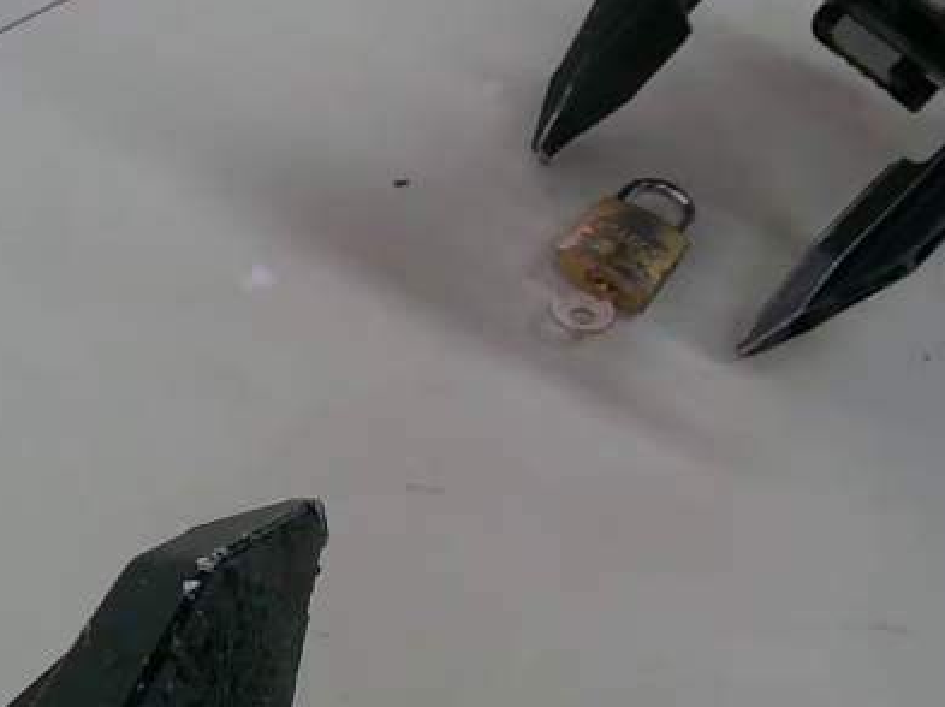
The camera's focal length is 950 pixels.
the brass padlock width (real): 2.4 cm
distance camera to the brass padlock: 21.5 cm
